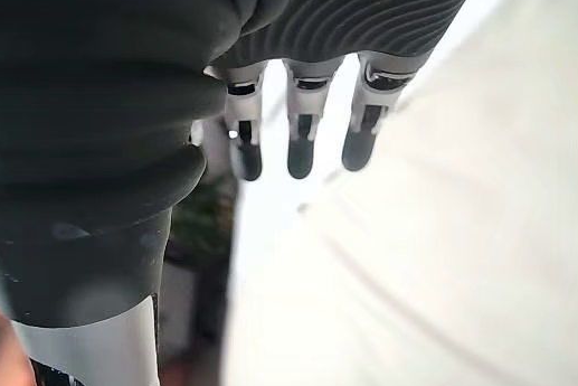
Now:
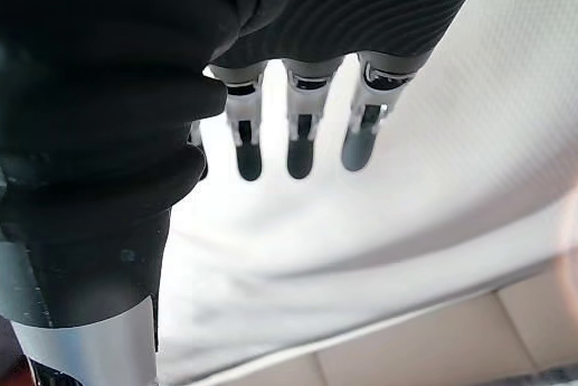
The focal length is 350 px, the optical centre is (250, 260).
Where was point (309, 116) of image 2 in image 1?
on the gripper
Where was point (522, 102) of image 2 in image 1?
out of view
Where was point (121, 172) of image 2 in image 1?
on the gripper
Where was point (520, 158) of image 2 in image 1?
out of view
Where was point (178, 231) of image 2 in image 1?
[437, 339]
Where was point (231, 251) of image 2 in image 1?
[514, 382]
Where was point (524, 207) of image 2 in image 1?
out of view
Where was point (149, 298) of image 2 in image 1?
on the gripper
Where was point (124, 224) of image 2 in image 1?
on the gripper
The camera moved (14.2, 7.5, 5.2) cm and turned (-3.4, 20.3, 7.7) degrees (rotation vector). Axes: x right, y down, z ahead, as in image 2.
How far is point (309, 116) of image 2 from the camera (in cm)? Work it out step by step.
Match in image 1: it moves with the camera, so can't triangulate
Depth by eye ≈ 14.1 cm
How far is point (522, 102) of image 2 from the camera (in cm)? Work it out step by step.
Match in image 1: out of view, so can't triangulate
Depth by eye ≈ 20.4 cm
